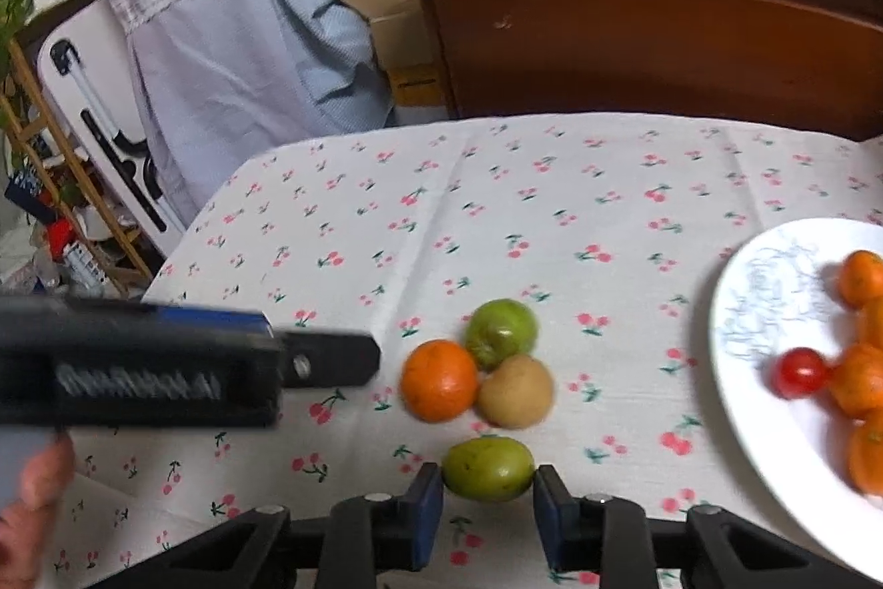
Q: Which way, left or right, is the wrong direction to pan the camera to centre the dark wooden headboard at pixel (693, 25)?
A: left
Q: If the robot turns its camera a little to the left, does the dark wooden headboard at pixel (693, 25) move toward the middle of the view?
A: no
Q: Sorting detections by x ascending, would the white plate at pixel (779, 285) come after or before an object sitting exactly at the image centre?
A: after
Q: A scanner reads this picture one horizontal line at a time, beginning with the top line. Which of the green apple or the green fruit at pixel (489, 468) does it reach first?
A: the green apple
